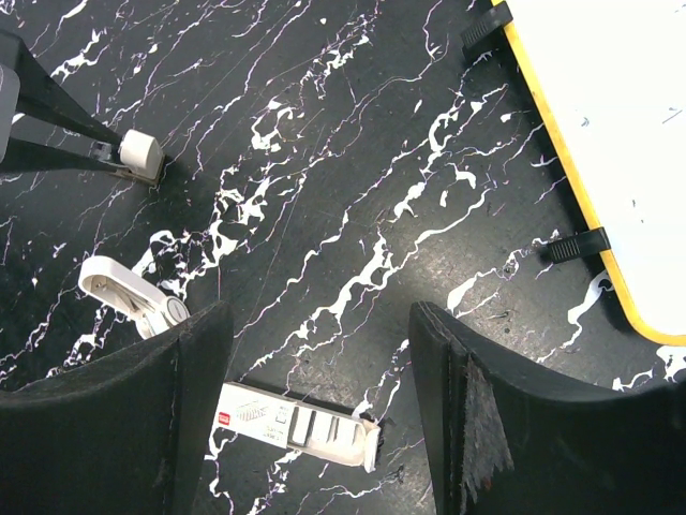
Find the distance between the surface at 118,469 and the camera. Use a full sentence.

From the viewpoint of this photo, the surface at 118,469 is 68 mm away.

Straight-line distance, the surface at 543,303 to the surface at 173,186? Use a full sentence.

The surface at 543,303 and the surface at 173,186 are 282 mm apart.

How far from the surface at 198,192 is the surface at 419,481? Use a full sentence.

The segment joining the surface at 419,481 and the surface at 198,192 has a length of 258 mm.

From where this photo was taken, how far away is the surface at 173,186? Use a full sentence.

Judging by eye, the surface at 173,186 is 331 mm from the camera.

